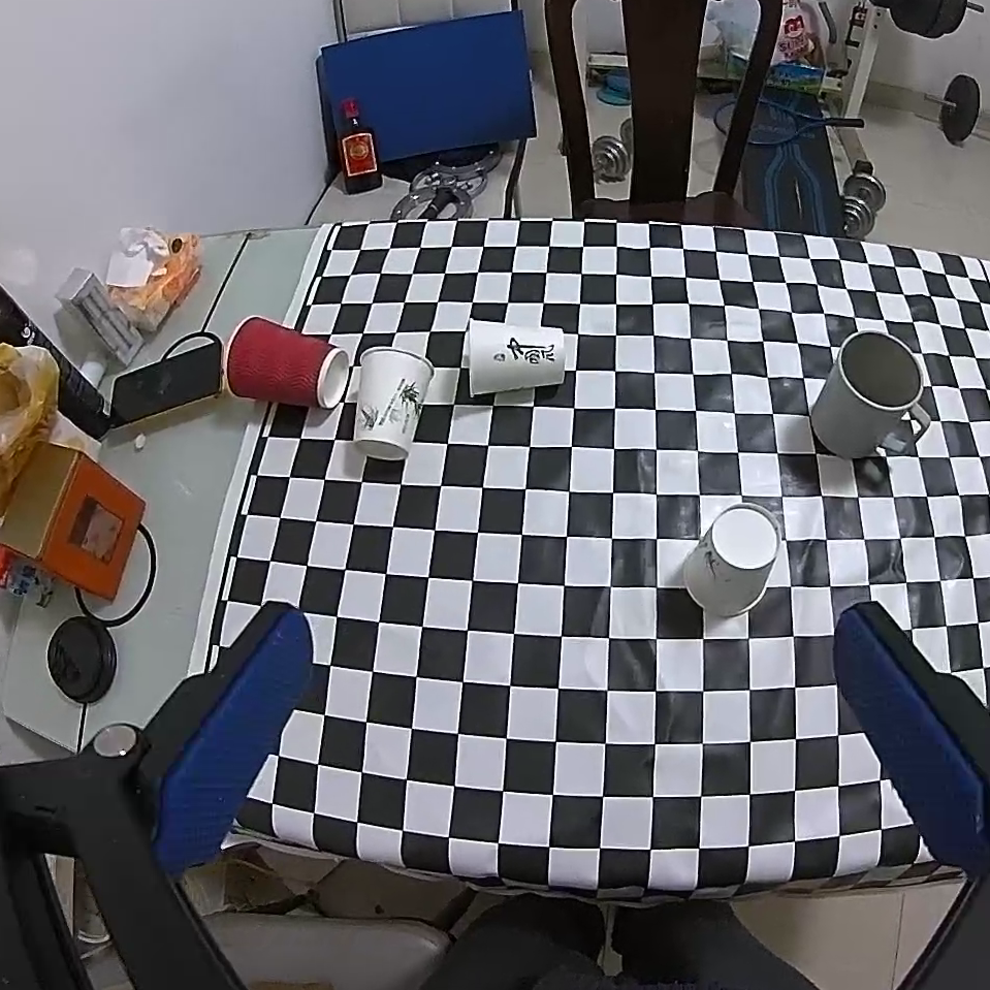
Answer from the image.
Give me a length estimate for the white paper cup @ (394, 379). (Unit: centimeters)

around 9.8 cm

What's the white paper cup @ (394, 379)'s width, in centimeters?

That'd be about 5.7 cm.

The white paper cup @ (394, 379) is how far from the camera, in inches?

I'd estimate 21.3 in.

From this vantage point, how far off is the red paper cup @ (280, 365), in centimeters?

About 54.9 cm.

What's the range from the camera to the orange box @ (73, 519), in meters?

0.437 m from the camera.

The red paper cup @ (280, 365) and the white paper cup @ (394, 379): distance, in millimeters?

Looks like 119 mm.

